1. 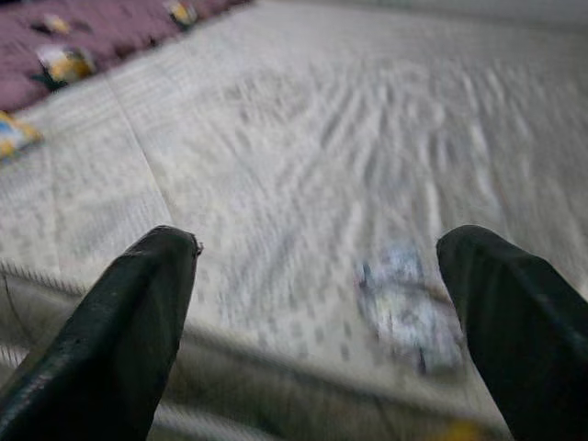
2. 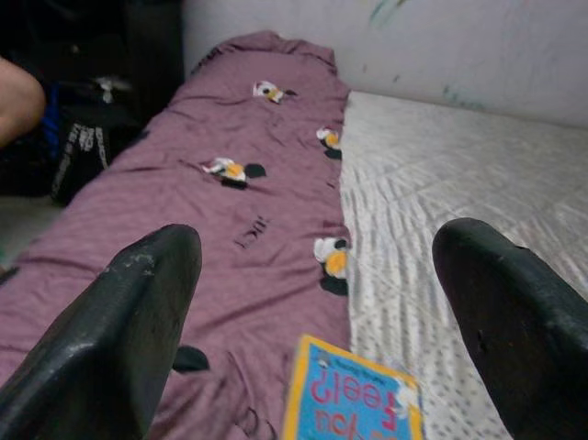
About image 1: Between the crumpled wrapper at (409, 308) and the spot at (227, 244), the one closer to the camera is the crumpled wrapper at (409, 308).
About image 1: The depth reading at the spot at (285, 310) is 0.279 meters.
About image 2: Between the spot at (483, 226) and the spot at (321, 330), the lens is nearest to the spot at (483, 226).
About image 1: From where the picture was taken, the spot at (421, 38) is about 0.955 meters away.
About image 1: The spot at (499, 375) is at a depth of 0.077 meters.
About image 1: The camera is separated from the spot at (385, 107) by 0.590 meters.
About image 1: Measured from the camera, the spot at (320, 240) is 0.339 meters away.
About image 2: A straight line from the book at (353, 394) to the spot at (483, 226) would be 0.368 meters long.
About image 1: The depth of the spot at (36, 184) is 0.397 meters.
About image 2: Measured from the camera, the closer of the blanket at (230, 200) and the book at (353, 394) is the book.
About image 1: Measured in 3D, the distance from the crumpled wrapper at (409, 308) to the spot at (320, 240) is 0.112 meters.
